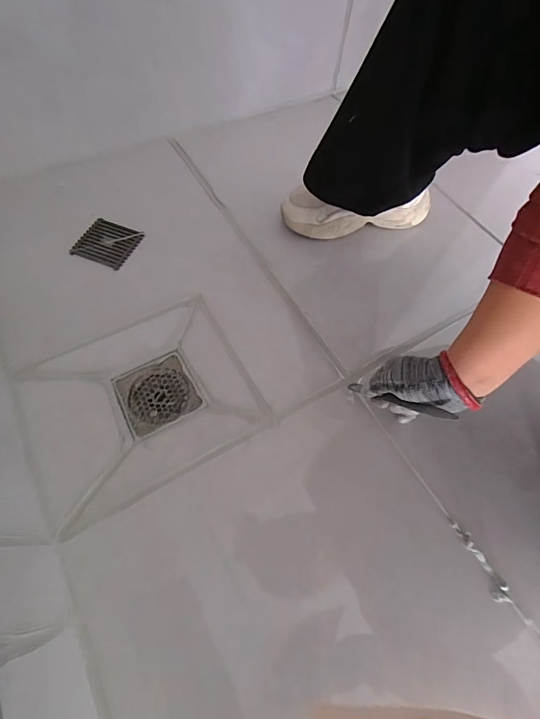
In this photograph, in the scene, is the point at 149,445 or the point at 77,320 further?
the point at 77,320

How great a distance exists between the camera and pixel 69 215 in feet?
1.90

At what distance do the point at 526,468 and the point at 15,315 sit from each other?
0.71m

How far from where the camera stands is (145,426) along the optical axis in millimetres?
441

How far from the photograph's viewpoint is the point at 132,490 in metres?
0.39

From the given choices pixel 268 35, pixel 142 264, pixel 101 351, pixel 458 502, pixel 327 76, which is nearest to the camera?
pixel 458 502

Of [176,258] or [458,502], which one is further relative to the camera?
[176,258]

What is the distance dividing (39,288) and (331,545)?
779mm

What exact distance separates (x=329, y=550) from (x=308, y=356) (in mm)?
556

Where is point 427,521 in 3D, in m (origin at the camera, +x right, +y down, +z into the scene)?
(0.186, 0.191, 0.414)

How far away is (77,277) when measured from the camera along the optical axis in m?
0.53

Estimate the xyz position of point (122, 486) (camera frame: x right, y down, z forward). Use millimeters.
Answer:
(-167, 144, 398)

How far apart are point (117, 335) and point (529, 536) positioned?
22.24 inches

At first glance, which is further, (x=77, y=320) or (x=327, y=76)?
(x=327, y=76)

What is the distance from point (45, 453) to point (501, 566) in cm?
52.8

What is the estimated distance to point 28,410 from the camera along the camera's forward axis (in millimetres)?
437

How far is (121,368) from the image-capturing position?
47.0 cm

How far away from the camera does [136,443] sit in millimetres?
427

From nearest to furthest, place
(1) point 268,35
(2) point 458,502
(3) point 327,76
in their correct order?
(2) point 458,502, (1) point 268,35, (3) point 327,76

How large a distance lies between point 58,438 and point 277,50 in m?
0.82

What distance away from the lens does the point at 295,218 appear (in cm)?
57.0

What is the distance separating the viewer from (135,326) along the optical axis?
501 millimetres

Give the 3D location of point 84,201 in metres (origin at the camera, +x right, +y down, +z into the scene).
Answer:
(-0.310, -0.264, 0.589)
